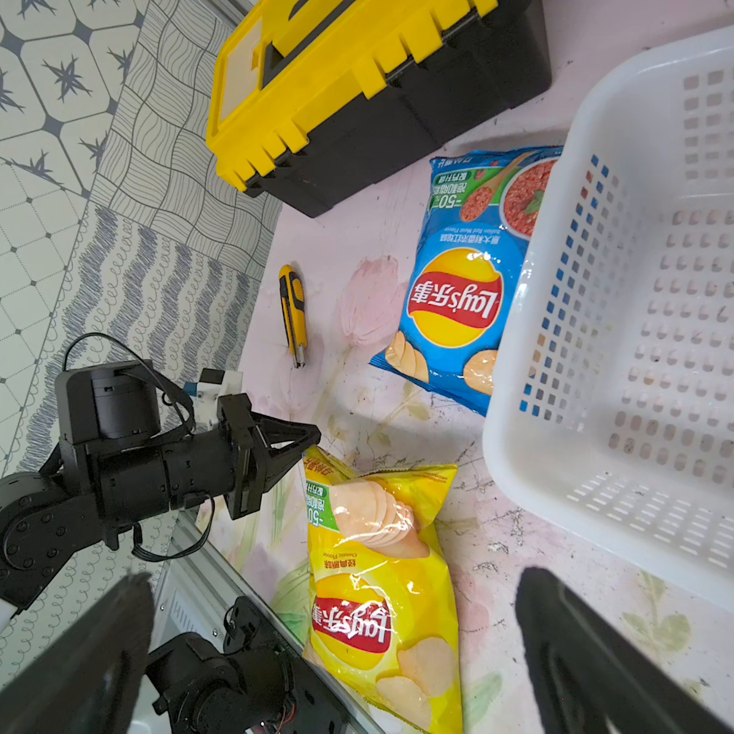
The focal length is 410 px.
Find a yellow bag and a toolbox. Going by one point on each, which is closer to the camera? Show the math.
Yellow bag: pixel (382, 640), depth ~ 33.4 cm
Toolbox: pixel (345, 85), depth ~ 37.5 cm
Compare the depths: 33.4 < 37.5
Closer: yellow bag
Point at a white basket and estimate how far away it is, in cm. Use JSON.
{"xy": [712, 322], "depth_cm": 27.6}
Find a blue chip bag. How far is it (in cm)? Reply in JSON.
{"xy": [489, 187], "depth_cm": 33.6}
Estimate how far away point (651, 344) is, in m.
0.298
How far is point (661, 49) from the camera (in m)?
0.241
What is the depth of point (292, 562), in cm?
49.6
